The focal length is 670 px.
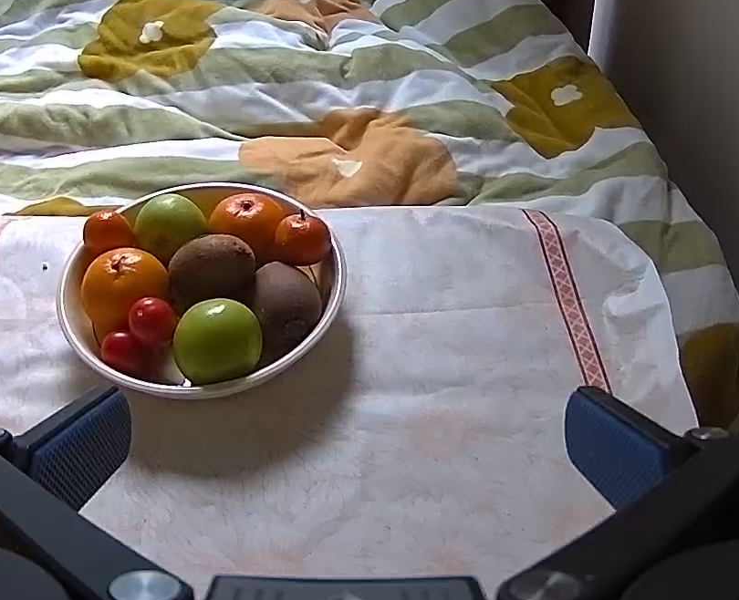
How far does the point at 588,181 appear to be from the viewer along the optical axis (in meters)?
0.837

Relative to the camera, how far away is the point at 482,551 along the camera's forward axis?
1.190ft

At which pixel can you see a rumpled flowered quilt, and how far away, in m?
(149, 80), 0.990 m

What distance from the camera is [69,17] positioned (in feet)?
3.664

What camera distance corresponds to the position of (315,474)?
0.394 m

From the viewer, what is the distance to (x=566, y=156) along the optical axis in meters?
0.892

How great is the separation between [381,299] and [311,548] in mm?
195

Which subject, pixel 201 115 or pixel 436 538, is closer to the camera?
pixel 436 538

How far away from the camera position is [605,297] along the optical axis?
0.490 meters

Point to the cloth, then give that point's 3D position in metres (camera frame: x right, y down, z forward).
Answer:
(423,417), at (0.034, 0.074, 0.424)

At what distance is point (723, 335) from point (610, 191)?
0.228 m

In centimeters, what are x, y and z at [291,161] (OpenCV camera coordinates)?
(-10.1, -17.9, 86.7)

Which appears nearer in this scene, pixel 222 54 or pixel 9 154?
pixel 9 154

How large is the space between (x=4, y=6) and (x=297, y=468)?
4.151ft

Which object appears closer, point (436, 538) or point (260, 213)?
point (436, 538)

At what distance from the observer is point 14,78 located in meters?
1.003

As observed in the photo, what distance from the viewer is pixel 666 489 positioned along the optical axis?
0.078 metres

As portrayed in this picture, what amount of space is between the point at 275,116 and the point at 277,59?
105 millimetres

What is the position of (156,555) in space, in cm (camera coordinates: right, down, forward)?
(-11.7, 14.6, 35.0)
